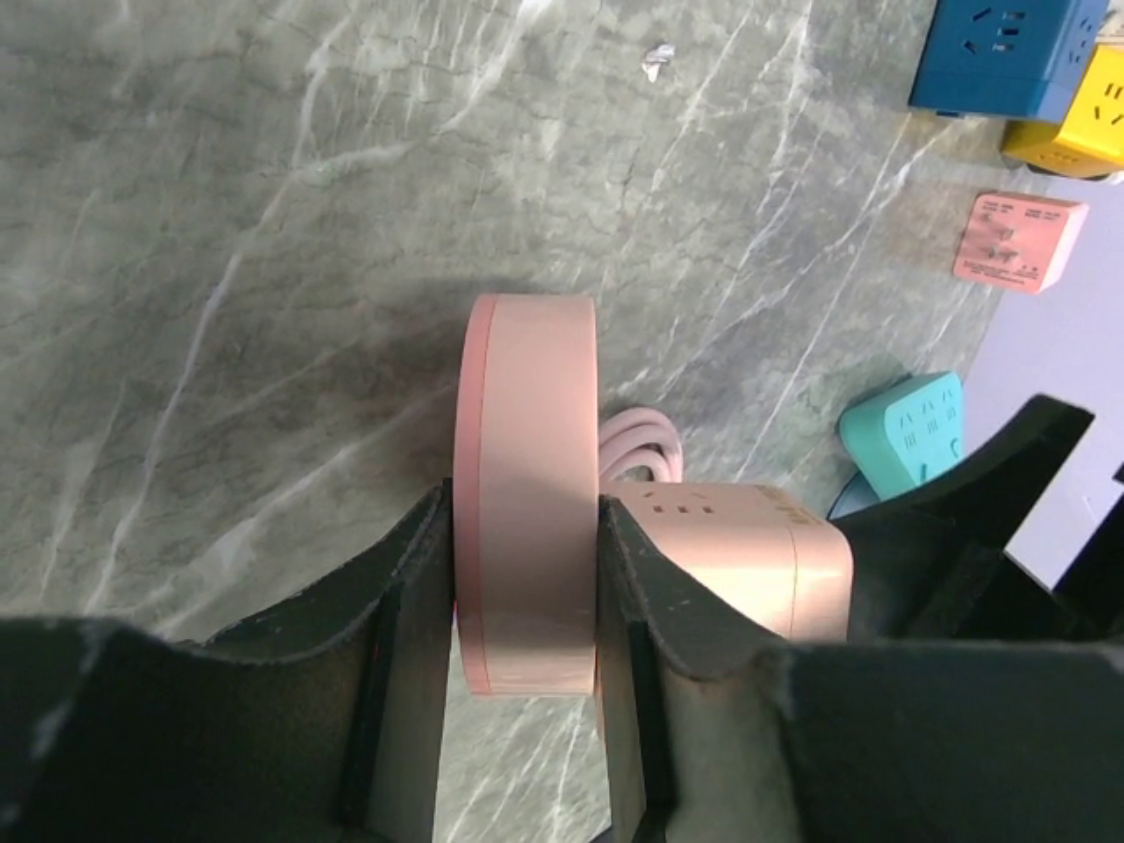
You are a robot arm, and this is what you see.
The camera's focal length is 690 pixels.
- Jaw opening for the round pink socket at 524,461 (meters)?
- 0.027 m
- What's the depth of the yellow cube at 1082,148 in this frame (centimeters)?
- 43.4 cm
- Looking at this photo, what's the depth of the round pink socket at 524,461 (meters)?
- 0.131 m
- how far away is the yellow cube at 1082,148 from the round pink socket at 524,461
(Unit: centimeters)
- 49.1 cm
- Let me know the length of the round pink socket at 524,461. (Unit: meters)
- 0.087 m
